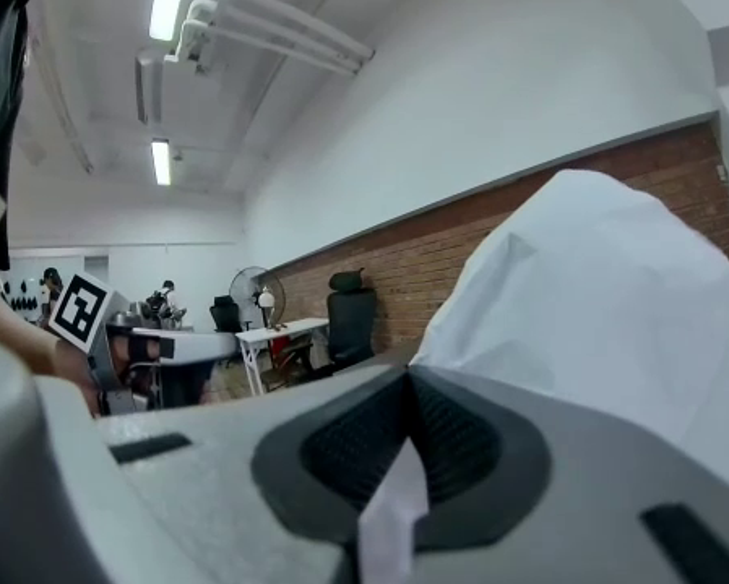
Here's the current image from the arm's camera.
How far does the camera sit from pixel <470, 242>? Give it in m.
1.24 metres
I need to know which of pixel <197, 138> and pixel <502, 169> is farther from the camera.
pixel <197, 138>
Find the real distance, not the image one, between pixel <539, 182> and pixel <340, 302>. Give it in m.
1.62 metres
